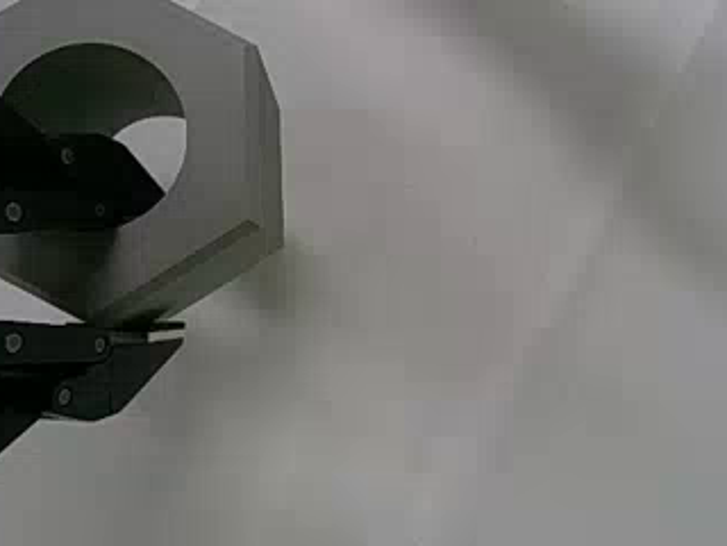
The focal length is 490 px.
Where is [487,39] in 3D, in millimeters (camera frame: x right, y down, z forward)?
(76, -142, 297)

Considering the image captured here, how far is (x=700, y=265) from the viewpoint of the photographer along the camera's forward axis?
29.8 cm

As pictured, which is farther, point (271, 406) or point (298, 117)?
point (298, 117)

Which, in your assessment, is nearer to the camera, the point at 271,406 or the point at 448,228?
the point at 271,406

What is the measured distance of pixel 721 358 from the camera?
0.288 meters

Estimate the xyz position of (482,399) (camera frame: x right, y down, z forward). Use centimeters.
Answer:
(6.2, 6.6, 25.4)

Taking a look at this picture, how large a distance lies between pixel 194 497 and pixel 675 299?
28.7 centimetres

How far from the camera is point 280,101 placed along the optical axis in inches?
10.42

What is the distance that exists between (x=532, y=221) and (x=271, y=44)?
17.6cm

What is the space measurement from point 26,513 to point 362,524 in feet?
0.476

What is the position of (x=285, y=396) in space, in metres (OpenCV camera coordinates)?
(-0.037, 0.059, 0.236)

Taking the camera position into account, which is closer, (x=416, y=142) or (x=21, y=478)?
(x=21, y=478)

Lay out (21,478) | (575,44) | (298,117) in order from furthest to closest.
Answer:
(575,44), (298,117), (21,478)

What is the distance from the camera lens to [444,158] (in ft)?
0.905

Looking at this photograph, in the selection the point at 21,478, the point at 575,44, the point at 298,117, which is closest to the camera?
the point at 21,478

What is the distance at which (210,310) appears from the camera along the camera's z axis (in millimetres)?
237

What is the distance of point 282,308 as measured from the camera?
0.244 metres

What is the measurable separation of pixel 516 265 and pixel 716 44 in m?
0.237

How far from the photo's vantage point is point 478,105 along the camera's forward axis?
0.940ft

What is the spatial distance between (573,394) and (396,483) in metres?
0.109

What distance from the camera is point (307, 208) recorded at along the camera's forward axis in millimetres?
255

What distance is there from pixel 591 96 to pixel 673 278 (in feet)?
0.407

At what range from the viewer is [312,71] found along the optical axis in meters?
0.272
